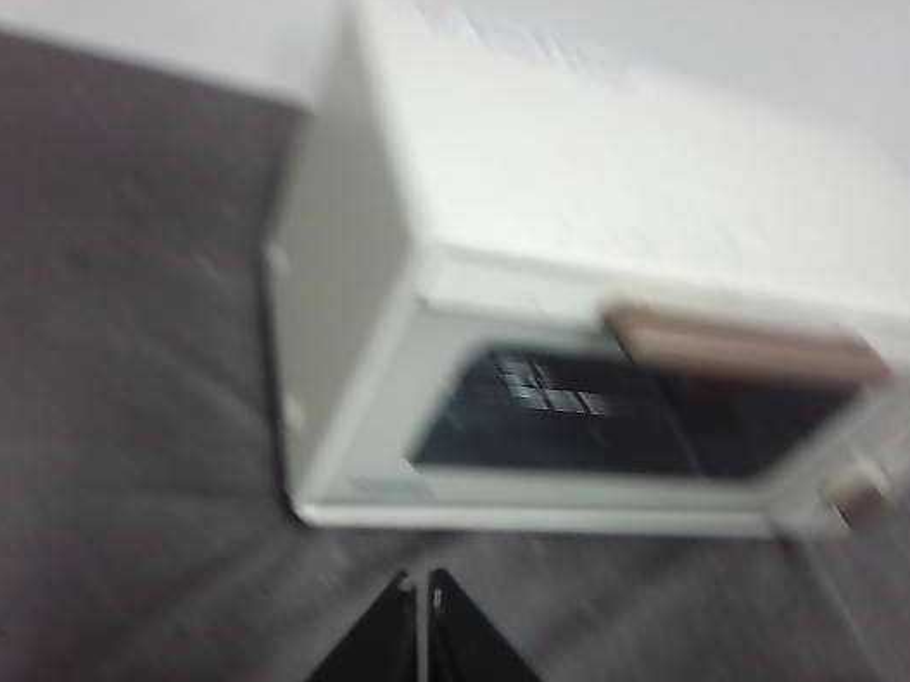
claw tip to the handle near <665, 341> distance: 17.9cm
